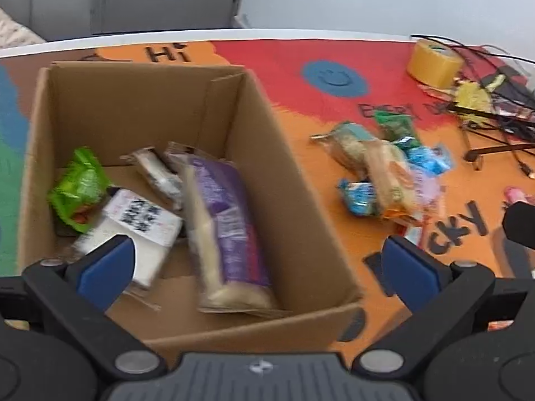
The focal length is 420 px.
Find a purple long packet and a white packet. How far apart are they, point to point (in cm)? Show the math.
Purple long packet: at (228, 214), depth ~ 27.1 cm
White packet: at (147, 231), depth ~ 25.9 cm
Difference in the image plane ~ 5.3 cm
Depth difference = 27.1 - 25.9 = 1.2 cm
Distance = sqrt(difference in the image plane**2 + depth difference**2) = sqrt(5.3**2 + 1.2**2) = 5.4 cm
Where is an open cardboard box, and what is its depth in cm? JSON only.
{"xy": [309, 208], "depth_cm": 23.5}
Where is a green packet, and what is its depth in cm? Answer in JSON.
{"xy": [80, 186], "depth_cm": 26.7}
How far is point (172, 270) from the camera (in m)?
0.272
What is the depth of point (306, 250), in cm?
23.6
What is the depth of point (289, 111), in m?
0.468
